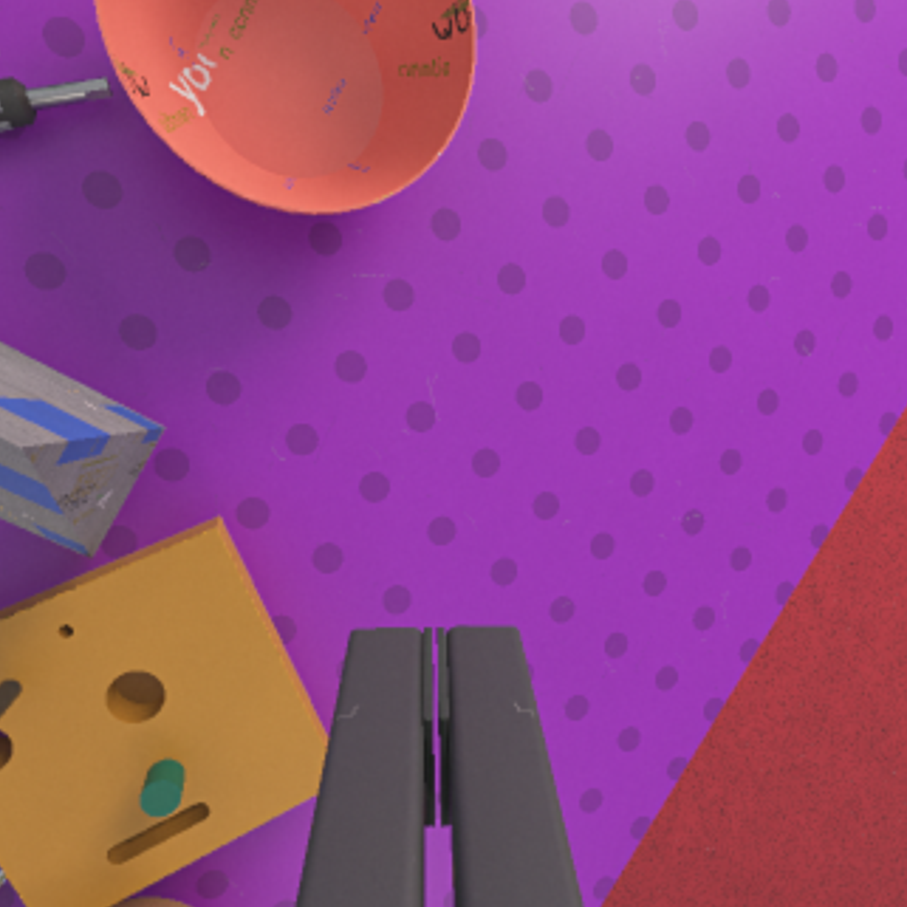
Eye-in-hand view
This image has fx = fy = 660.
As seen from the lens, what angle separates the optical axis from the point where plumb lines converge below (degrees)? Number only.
17

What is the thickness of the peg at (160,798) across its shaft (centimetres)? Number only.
1.6

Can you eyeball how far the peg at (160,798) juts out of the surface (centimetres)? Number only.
1.8

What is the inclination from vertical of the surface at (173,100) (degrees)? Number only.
35

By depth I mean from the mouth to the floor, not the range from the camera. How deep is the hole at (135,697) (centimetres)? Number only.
2.1

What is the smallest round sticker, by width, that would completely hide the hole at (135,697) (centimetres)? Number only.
2.3

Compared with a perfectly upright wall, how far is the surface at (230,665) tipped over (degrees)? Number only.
90

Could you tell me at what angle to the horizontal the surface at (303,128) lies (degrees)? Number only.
0

